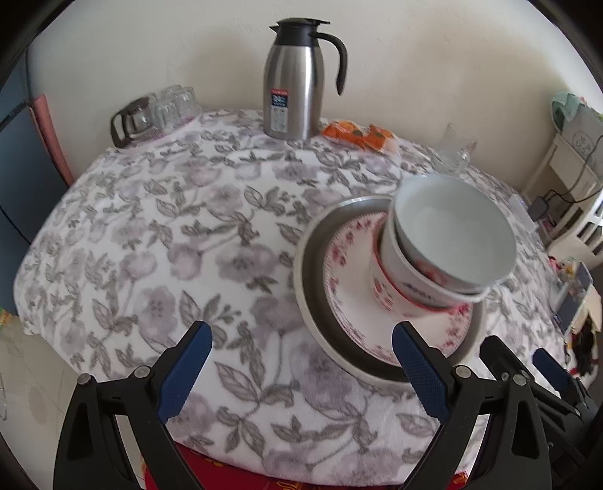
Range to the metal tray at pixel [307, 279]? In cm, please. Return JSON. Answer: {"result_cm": 21.7}
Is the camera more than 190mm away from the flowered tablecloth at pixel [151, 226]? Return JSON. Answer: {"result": true}
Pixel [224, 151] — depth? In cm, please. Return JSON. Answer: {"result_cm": 41.7}
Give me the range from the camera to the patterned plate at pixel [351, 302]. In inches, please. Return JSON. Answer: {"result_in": 9.0}
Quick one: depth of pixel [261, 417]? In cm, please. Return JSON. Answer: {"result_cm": 19.0}
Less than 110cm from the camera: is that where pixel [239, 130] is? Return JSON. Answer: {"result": true}
